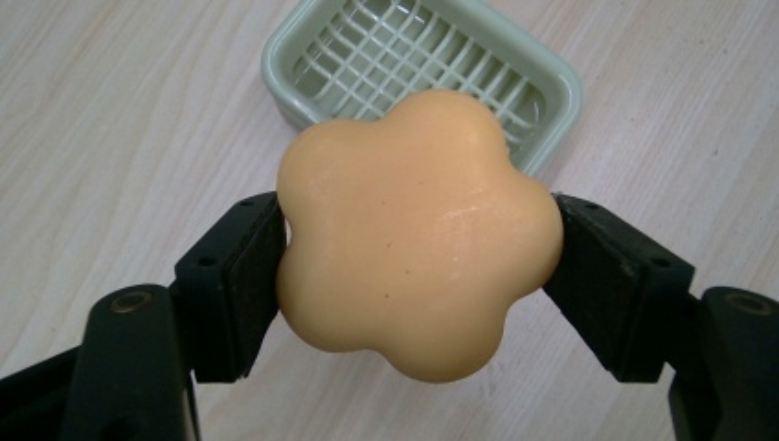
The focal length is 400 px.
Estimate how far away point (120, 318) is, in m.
0.063
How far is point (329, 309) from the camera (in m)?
0.080
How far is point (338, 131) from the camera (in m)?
0.087
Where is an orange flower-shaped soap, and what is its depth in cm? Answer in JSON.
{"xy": [425, 226], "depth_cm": 8.1}
